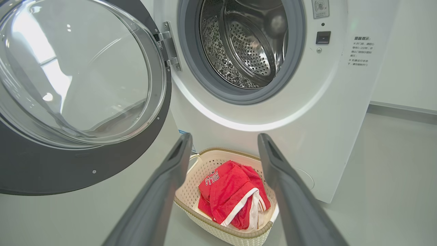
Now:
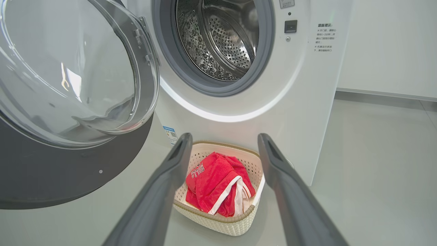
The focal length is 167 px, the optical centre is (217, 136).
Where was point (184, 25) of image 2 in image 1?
[205, 31]
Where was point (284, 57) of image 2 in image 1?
[313, 69]
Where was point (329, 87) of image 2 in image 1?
[361, 102]
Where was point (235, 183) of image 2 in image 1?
[251, 196]
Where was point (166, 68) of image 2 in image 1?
[187, 73]
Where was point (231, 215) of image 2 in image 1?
[245, 228]
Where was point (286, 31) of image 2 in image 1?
[317, 42]
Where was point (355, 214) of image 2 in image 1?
[376, 235]
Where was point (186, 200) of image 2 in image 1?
[198, 207]
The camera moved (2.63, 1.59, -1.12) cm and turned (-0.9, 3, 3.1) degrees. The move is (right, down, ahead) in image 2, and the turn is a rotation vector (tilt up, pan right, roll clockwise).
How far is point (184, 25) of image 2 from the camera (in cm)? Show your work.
In image 1: (205, 31)
Lens distortion: small
Without the rotation = (205, 31) rotated by (0.9, -3, -3.1) degrees = (190, 28)
Parallax in x = 190 − 184 = 6 px, too small to triangulate
Estimated depth ≈ 47.7 cm
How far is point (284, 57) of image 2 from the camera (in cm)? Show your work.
In image 1: (313, 69)
Lens distortion: small
Without the rotation = (313, 69) rotated by (0.9, -3, -3.1) degrees = (299, 63)
Parallax in x = 299 − 284 = 15 px
Pixels from centre = 299 − 217 = 82 px
Depth = (focal length × move right − pixels from centre × move ahead) / parallax = (167 × 2.63 − 82 × (-1.12)) / 15 = (439.21 − (-91.84)) / 15 = 531.05 / 15 = 35.4 cm
